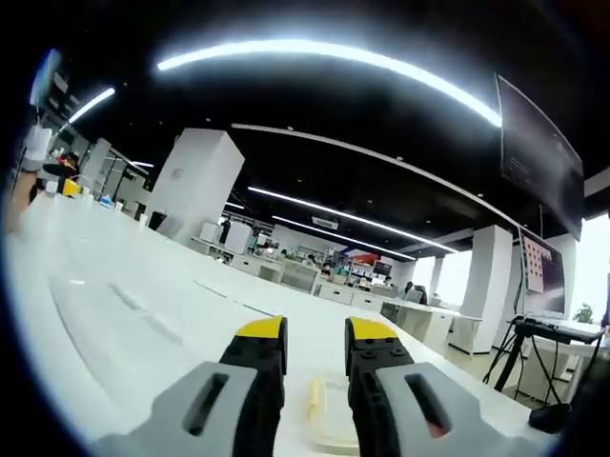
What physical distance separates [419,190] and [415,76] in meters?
2.37

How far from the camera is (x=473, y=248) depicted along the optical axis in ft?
11.22

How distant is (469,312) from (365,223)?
10.533 ft

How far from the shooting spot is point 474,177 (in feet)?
7.58

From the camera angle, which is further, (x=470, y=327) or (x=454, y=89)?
(x=470, y=327)

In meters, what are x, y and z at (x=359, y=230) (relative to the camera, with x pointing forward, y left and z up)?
(4.889, -1.073, 0.022)

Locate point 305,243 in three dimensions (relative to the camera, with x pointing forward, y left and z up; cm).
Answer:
(510.3, 27.1, -29.1)

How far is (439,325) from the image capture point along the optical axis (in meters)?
2.20

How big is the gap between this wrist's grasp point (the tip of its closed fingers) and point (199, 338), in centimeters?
23.3

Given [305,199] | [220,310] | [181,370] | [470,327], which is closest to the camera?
[181,370]

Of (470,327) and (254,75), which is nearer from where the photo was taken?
(254,75)

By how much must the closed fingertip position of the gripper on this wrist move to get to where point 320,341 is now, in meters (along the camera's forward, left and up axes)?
(0.279, 0.001, -0.192)

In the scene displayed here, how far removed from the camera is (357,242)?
16.355 ft

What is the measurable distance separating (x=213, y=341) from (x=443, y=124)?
266.6 cm

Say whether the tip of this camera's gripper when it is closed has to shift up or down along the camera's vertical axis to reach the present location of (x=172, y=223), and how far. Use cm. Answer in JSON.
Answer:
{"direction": "up", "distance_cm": 14.3}

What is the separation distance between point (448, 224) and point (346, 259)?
104.63 inches

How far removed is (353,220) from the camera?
4844 mm

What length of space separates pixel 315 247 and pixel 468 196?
3668mm

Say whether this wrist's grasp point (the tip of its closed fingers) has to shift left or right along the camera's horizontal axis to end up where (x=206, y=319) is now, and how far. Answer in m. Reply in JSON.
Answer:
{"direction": "left", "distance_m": 0.213}

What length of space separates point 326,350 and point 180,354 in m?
0.28

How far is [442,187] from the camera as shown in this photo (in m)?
2.87

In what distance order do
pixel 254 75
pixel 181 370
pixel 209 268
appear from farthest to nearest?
pixel 254 75 → pixel 209 268 → pixel 181 370

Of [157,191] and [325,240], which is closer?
[157,191]

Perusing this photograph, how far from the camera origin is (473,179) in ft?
7.71

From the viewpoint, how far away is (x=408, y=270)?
16.117ft

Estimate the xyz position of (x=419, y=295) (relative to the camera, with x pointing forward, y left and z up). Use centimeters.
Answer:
(428.5, -252.8, -156.1)

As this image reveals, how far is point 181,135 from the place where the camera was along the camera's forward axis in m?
2.90
